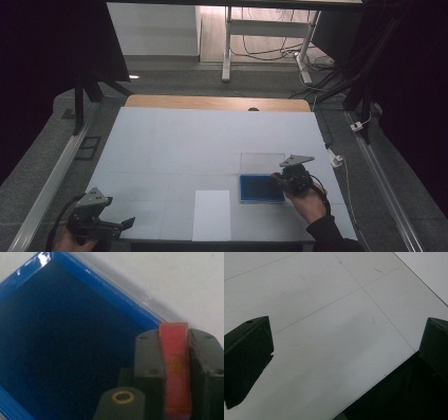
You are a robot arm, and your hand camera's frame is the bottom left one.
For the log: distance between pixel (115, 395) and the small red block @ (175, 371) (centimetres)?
About 2.9 cm

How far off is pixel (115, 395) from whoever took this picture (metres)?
About 0.074 m

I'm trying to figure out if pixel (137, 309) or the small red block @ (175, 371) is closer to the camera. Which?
The small red block @ (175, 371)

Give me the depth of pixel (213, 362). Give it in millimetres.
About 79 mm

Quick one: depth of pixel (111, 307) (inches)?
About 5.8 in

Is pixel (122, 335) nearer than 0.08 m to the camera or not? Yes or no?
No

